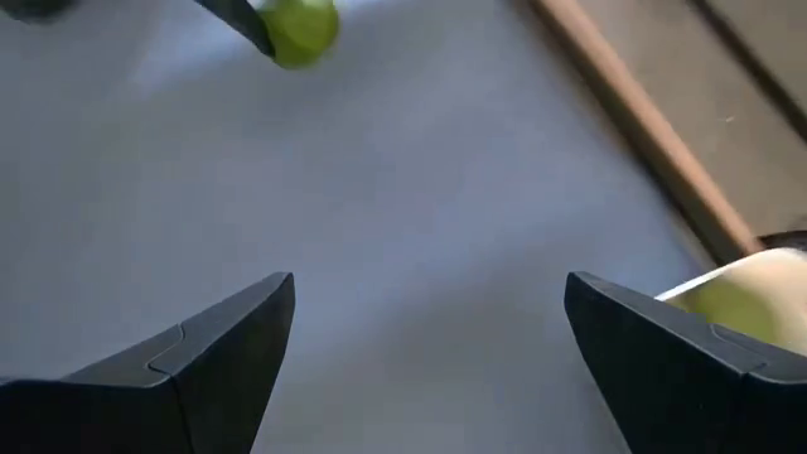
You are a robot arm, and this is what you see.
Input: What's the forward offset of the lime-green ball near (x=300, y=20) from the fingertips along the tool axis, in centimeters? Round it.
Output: Approximately 16 centimeters
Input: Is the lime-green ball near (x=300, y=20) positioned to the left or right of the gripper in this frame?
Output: Left
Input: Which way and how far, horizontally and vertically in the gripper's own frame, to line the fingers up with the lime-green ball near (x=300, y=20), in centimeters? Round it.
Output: Left 7 centimeters; up 8 centimeters
